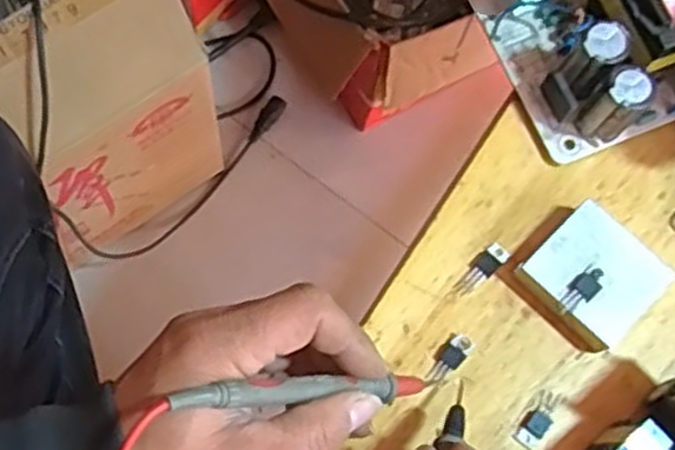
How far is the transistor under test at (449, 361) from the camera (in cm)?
39.0
